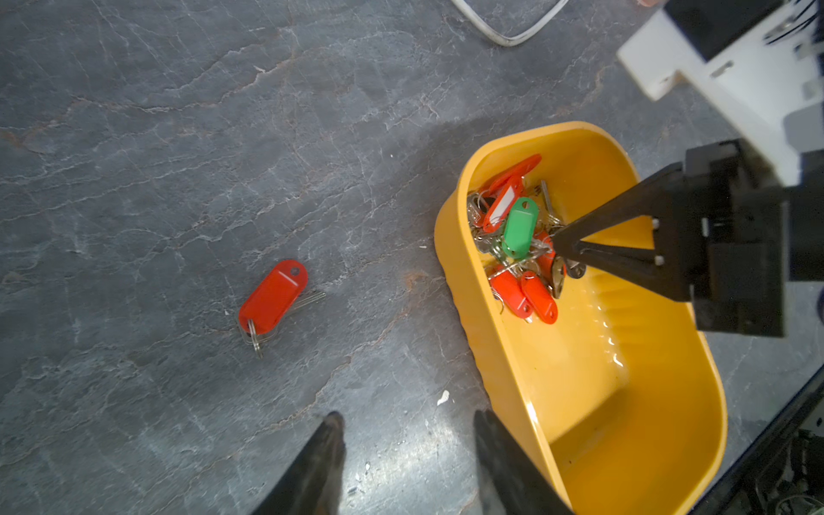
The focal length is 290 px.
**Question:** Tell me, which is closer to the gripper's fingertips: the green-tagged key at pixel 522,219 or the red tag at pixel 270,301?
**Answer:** the red tag

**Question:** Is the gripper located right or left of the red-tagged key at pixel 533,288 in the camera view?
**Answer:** left

